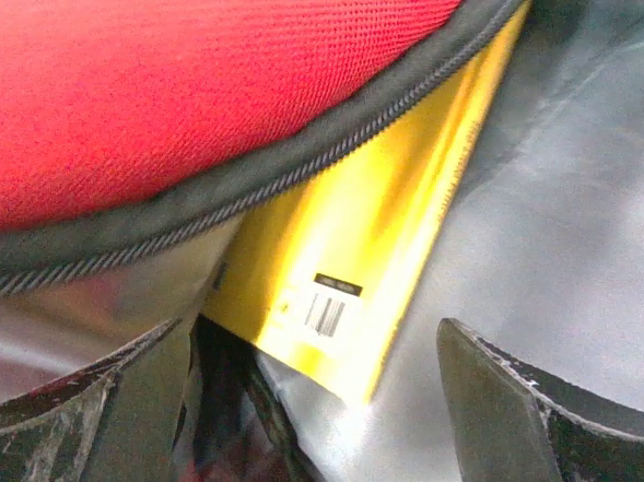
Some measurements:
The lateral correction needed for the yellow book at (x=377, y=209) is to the right.
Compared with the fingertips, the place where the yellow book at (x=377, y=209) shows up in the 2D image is higher.
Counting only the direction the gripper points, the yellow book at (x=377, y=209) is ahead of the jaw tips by 73 millimetres.
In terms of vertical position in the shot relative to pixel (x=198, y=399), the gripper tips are further up.
